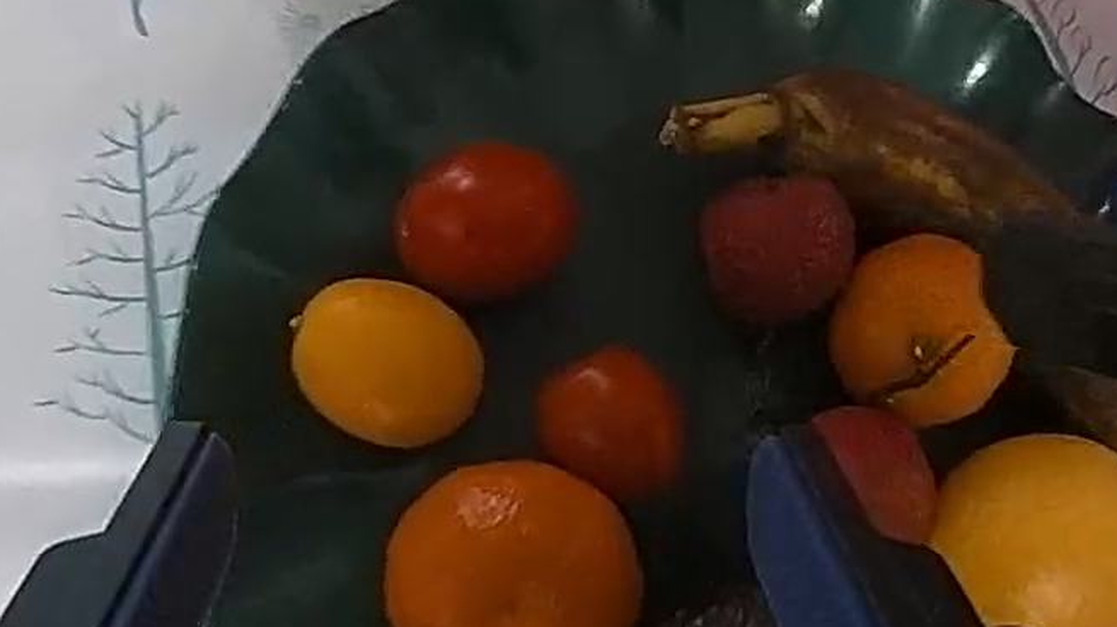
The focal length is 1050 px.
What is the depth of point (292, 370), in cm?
20.3
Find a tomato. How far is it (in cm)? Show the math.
Location: (488, 222)
Opposite edges: (403, 263), (566, 181)
Size in pixels = sqrt((566 - 403)^2 + (263 - 181)^2) = 182 px
Actual size: about 3.7 cm
Distance = focal length * actual size / size in pixels = 1050 * 3.7 / 182 = 21.3 cm
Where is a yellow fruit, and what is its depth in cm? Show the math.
Location: (384, 362)
Opposite edges: (293, 331), (479, 393)
Size in pixels = sqrt((479 - 293)^2 + (393 - 331)^2) = 196 px
Actual size: about 3.7 cm
Distance = focal length * actual size / size in pixels = 1050 * 3.7 / 196 = 19.8 cm
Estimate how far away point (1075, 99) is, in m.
0.240
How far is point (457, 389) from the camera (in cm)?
19.6
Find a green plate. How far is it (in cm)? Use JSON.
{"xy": [555, 38], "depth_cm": 24.3}
